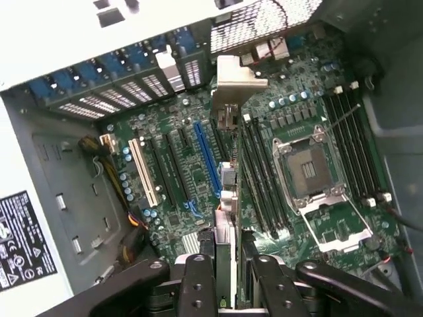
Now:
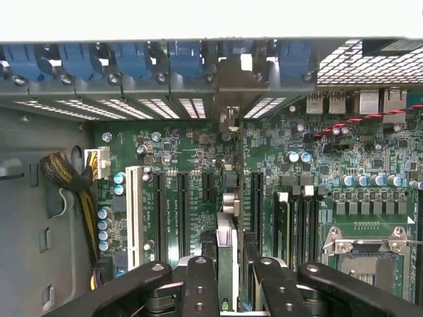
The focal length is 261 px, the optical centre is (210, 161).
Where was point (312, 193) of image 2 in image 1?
[249, 118]
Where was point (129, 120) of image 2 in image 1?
[121, 112]
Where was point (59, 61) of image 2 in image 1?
[78, 77]
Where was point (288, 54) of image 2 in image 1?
[180, 37]
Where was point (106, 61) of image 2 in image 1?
[100, 69]
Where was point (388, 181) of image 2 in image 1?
[300, 97]
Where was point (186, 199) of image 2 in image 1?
[172, 150]
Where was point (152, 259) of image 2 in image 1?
[164, 198]
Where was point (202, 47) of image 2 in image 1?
[142, 47]
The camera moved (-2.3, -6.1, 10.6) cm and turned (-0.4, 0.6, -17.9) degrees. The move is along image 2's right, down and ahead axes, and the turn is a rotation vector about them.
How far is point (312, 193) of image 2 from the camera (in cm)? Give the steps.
In image 1: (249, 118)
Lens distortion: small
Without the rotation = (249, 118) rotated by (0.4, -0.6, 17.9) degrees = (258, 130)
Parallax in y = 130 - 193 = -63 px
Pixels from centre = 130 - 161 = -31 px
Depth = (focal length × move down - pixels from centre × move ahead) / parallax = (261 × (-6.1) - (-31) × 10.6) / (-63) = (-1592.1 - (-328.6)) / (-63) = -1263.5 / (-63) = 20.1 cm
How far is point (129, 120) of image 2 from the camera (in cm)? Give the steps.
In image 1: (121, 112)
Lens distortion: small
Without the rotation = (121, 112) rotated by (0.4, -0.6, 17.9) degrees = (138, 84)
Parallax in y = 84 - 120 = -36 px
Pixels from centre = 84 - 161 = -77 px
Depth = (focal length × move down - pixels from centre × move ahead) / parallax = (261 × (-6.1) - (-77) × 10.6) / (-36) = (-1592.1 - (-816.2)) / (-36) = -775.9 / (-36) = 21.6 cm
